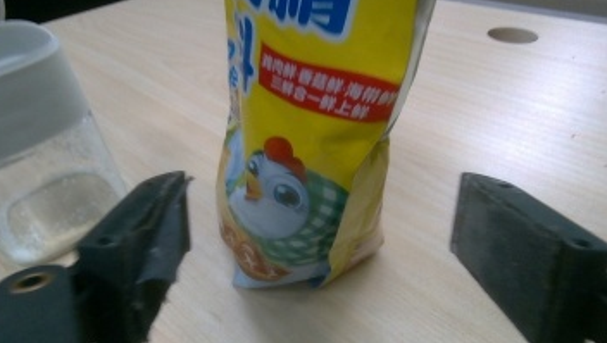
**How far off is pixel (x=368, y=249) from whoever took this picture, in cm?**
17.1 cm

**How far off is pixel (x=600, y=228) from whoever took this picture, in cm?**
20.5 cm

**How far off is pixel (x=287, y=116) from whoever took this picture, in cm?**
10.4 cm

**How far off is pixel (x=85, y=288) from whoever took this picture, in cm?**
6.4 cm

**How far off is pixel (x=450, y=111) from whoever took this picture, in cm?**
29.8 cm

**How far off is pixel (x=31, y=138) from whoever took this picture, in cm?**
15.9 cm

